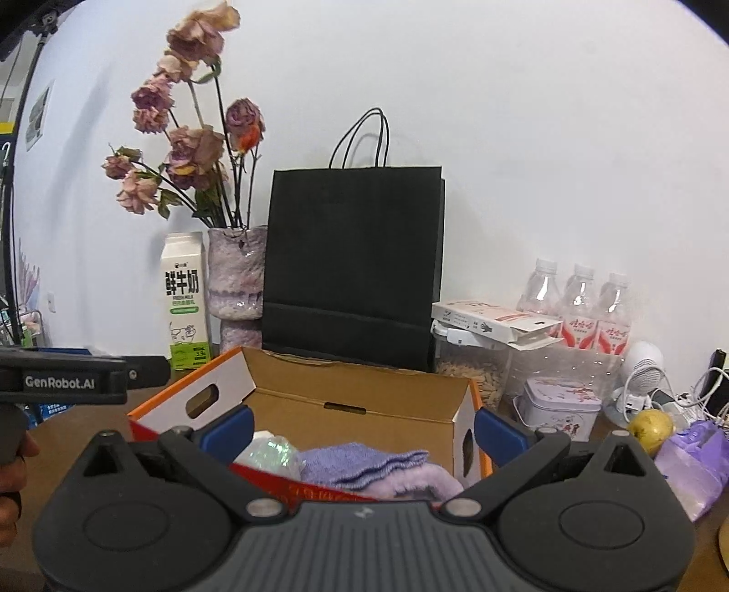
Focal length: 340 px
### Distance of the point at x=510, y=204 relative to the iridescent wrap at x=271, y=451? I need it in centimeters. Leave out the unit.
46.3

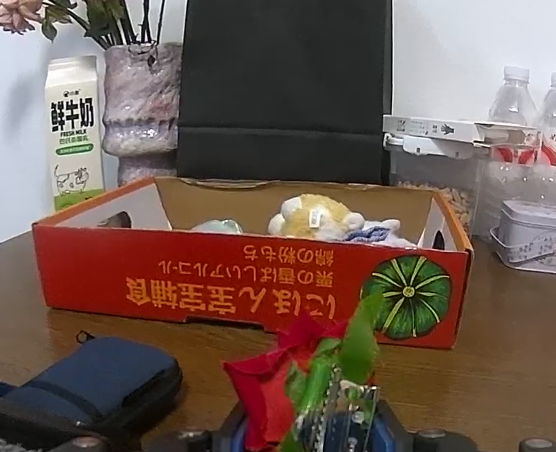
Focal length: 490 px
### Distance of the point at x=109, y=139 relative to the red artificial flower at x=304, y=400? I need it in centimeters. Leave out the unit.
58.8

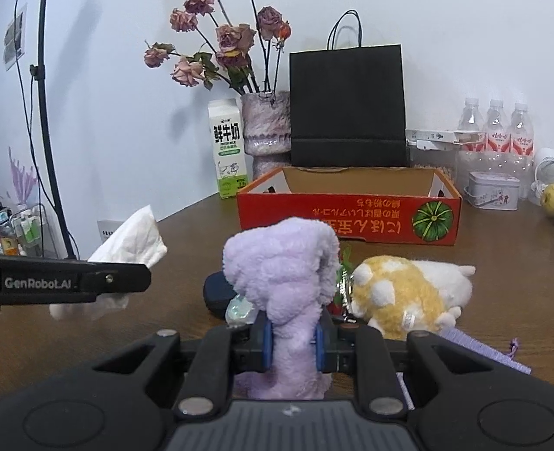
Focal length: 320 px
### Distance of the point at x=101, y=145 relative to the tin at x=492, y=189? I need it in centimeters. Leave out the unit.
131.4

